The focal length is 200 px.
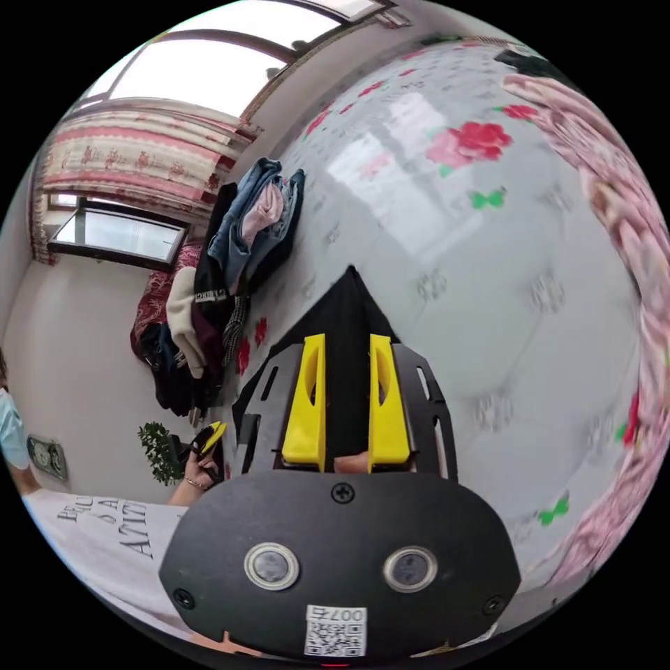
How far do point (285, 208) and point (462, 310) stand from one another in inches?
19.50

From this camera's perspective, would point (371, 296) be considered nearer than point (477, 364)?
No

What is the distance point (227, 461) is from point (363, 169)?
1.091 meters

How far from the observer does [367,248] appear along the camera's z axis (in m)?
0.278

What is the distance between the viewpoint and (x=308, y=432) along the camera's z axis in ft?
0.222

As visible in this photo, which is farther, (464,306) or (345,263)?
(345,263)

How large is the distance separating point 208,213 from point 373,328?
5.951 feet

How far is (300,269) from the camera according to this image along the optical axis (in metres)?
0.414

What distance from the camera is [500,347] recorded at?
142 millimetres

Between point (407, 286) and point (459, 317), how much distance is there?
0.075 meters

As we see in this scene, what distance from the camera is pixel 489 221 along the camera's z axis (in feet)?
0.496

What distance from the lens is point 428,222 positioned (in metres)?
0.207

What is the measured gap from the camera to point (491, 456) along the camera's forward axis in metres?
0.128

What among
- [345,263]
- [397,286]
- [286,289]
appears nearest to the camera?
[397,286]

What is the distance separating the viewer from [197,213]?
1.154 m

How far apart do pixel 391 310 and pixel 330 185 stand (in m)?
0.394

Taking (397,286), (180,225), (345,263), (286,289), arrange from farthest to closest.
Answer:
(180,225), (286,289), (345,263), (397,286)

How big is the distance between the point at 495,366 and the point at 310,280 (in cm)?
33.9

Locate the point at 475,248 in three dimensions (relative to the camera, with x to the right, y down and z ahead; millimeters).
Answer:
(147, -101, 164)

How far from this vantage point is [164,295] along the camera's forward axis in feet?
3.860

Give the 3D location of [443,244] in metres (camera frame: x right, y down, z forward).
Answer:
(0.123, -0.115, 0.192)

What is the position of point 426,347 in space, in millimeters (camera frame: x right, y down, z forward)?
(94, 5, 195)
